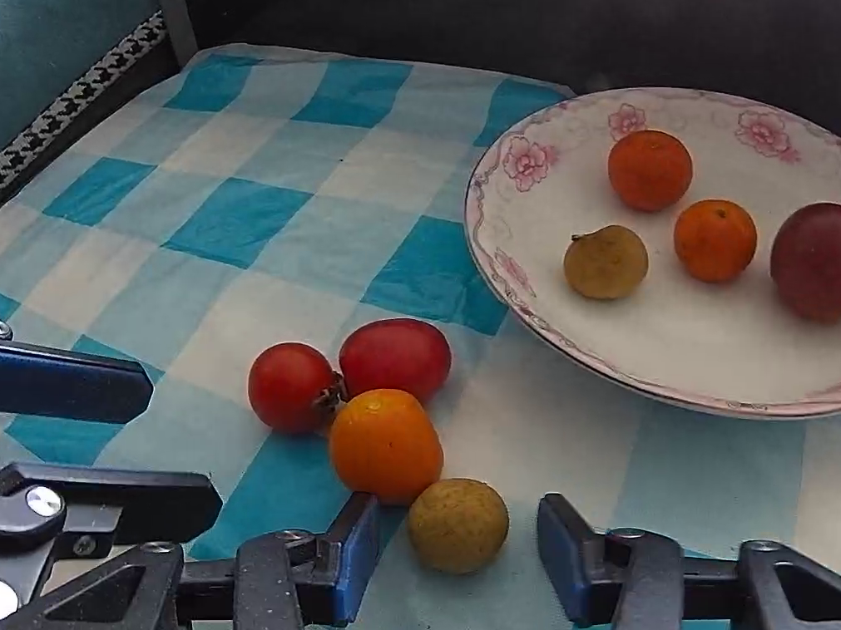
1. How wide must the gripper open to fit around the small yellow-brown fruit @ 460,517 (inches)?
~1.0 inches
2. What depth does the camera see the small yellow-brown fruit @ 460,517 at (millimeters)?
~150 millimeters
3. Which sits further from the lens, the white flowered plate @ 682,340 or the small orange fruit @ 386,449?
the white flowered plate
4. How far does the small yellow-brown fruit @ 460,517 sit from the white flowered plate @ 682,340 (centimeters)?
~9.9 centimeters
